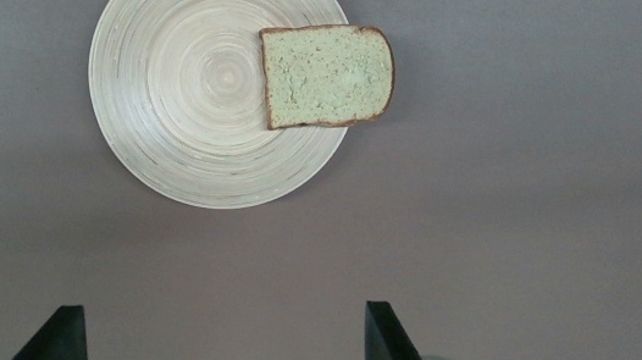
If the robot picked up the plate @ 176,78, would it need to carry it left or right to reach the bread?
right
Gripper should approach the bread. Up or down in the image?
up
